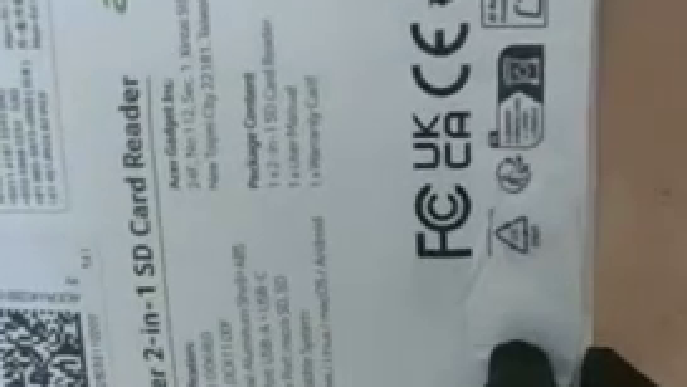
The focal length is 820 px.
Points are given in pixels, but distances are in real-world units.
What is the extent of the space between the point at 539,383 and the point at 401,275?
2.4 cm

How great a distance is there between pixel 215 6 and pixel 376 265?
38 millimetres

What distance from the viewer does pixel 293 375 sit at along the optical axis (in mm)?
110

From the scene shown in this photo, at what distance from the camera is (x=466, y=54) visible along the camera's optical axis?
0.10m

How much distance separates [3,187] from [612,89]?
0.263 ft

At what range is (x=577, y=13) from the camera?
93 millimetres

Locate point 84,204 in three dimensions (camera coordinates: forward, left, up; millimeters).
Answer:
(115, 33, -2)

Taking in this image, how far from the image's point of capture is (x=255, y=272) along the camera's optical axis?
11.0 cm

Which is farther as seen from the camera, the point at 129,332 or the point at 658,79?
the point at 129,332

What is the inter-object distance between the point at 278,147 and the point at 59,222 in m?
0.03

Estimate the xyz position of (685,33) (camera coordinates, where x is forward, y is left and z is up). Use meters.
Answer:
(0.092, -0.040, 0.019)

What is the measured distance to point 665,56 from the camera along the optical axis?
0.09 metres

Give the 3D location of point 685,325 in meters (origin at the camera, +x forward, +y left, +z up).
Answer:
(0.096, -0.043, -0.017)

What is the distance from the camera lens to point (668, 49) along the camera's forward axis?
0.09m

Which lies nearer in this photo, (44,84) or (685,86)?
(685,86)

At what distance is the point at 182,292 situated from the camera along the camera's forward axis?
4.44 inches

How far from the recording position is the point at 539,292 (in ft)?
0.33

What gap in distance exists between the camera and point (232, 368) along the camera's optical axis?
112mm

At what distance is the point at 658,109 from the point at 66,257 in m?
0.08

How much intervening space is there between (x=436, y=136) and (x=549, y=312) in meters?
0.03
